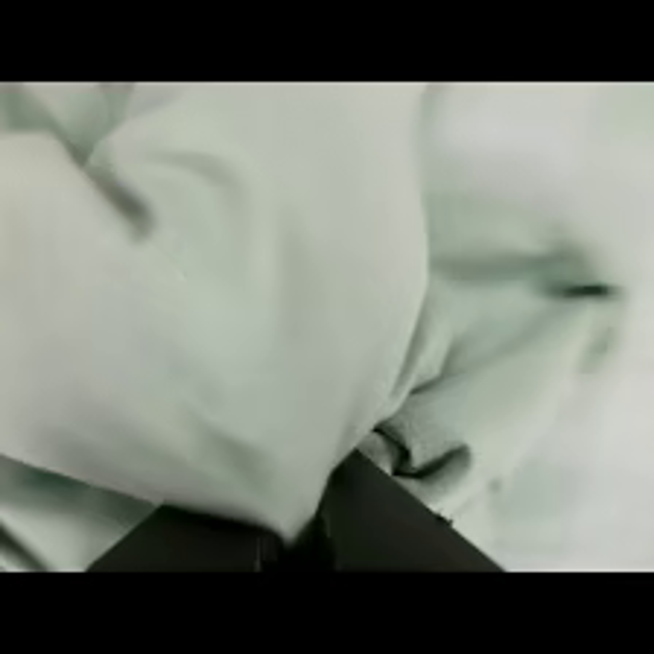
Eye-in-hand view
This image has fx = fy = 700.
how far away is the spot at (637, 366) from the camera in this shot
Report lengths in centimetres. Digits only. 26.4
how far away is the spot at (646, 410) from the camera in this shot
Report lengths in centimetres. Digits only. 26.7
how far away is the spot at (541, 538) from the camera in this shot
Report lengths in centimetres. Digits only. 27.2
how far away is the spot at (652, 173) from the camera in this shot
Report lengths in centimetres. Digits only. 24.5
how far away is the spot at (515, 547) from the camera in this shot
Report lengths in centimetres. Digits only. 27.2
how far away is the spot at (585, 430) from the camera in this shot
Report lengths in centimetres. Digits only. 26.6
